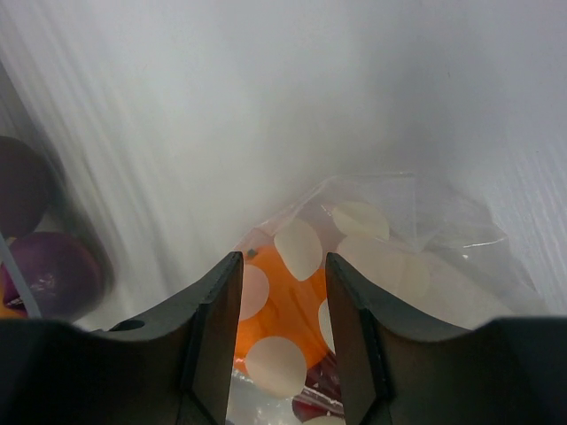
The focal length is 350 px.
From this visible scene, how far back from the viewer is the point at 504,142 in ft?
0.60

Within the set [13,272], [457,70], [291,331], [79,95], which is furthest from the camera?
[79,95]

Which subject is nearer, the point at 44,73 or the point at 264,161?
the point at 264,161

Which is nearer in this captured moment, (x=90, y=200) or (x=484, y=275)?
(x=484, y=275)

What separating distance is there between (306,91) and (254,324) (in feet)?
0.47

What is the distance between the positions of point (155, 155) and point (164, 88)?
2.00 inches

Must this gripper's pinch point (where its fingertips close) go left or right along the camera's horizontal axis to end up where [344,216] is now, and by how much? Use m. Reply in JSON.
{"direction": "right", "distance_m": 0.033}

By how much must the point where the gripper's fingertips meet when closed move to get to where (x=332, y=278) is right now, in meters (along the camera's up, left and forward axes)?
(-0.004, -0.019, -0.018)

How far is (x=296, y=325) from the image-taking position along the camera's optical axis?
16.2 centimetres

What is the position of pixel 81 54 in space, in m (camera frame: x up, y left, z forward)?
(0.132, 0.168, 0.280)

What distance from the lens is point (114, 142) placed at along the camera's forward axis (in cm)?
28.2

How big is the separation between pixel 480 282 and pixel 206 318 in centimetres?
17.3

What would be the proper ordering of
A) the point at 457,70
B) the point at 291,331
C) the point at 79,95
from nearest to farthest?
1. the point at 291,331
2. the point at 457,70
3. the point at 79,95

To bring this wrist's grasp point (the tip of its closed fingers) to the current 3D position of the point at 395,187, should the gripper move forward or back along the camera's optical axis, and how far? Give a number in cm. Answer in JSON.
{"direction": "forward", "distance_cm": 5.7}

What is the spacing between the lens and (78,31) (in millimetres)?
278

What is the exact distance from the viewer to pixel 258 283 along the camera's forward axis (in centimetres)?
17.0

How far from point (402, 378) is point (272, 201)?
0.19 meters

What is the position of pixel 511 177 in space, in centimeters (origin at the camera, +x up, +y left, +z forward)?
(2.1, -12.0, 18.3)

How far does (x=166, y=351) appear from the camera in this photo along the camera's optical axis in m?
0.06

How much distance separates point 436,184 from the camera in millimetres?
197

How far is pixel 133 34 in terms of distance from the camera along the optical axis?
259mm

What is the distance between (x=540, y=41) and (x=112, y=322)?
37.1cm

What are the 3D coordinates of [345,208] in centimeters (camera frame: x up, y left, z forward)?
(0.4, -3.3, 19.7)

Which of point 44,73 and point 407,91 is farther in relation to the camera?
point 44,73

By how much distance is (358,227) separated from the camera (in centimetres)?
18.7

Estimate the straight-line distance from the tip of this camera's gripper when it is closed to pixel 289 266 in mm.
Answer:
22

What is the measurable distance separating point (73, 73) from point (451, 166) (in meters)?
0.30
